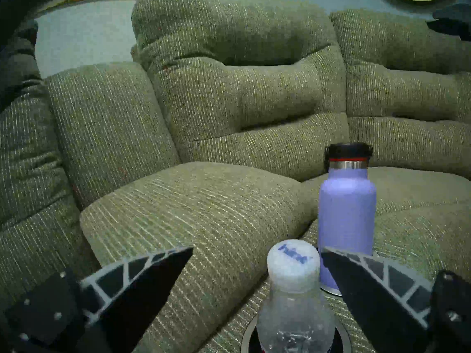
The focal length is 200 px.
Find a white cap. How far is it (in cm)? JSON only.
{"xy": [293, 260], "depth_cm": 12.5}
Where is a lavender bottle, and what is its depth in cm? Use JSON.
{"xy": [348, 195], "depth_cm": 22.8}
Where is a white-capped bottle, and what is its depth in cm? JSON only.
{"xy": [295, 327], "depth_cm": 13.5}
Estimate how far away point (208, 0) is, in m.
0.47
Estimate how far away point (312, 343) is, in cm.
13.7
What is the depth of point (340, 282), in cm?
9.5
